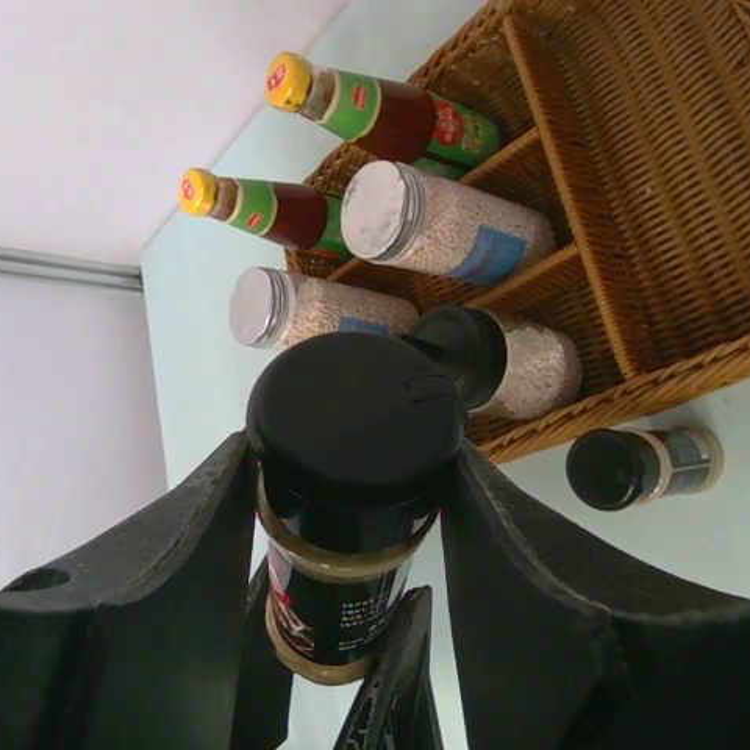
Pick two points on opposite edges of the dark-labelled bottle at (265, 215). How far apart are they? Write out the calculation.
Physical size ≈ 4.2 cm
Endpoints: (261, 236), (273, 181)
Apparent size = √((273 − 261)² + (236 − 181)²) = 56 px
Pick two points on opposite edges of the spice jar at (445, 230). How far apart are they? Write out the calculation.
Physical size ≈ 5.6 cm
Endpoints: (431, 274), (461, 184)
Apparent size = √((461 − 431)² + (274 − 184)²) = 95 px
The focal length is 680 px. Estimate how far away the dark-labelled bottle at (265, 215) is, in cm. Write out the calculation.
Depth = focal length × physical size / apparent size = 680 × 4.2 / 56 = 51.0 cm
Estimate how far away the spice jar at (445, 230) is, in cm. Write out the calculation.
Depth = focal length × physical size / apparent size = 680 × 5.6 / 95 = 40.1 cm
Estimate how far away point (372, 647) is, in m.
0.179
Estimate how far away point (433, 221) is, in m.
0.385
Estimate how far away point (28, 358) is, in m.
0.929
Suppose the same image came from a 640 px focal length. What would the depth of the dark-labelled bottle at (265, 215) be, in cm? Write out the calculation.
Depth = focal length × physical size / apparent size = 640 × 4.2 / 56 = 48.0 cm
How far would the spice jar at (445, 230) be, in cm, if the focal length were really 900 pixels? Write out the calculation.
Depth = focal length × physical size / apparent size = 900 × 5.6 / 95 = 53.1 cm
